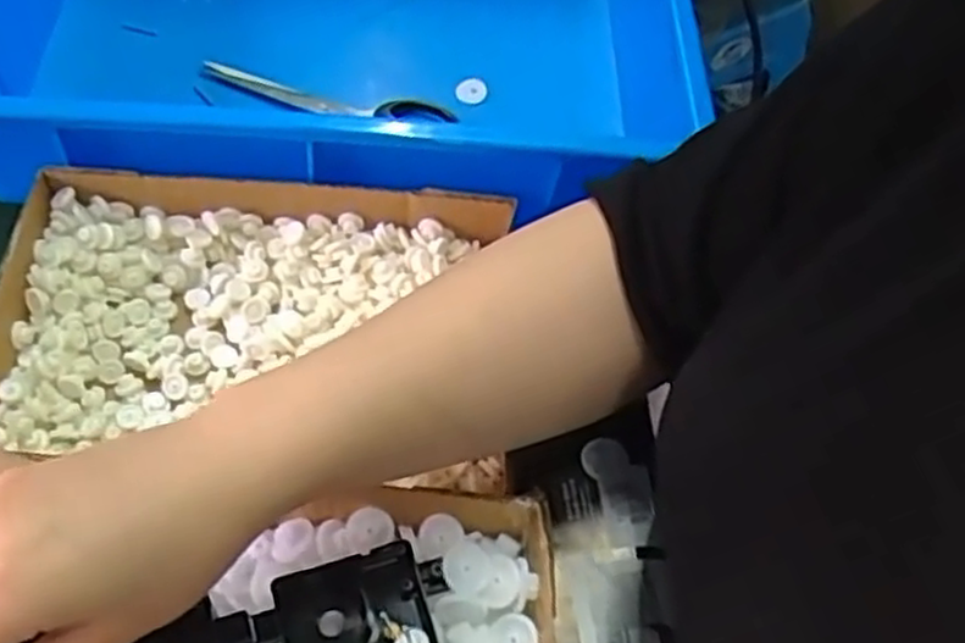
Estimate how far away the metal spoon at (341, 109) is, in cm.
58.5
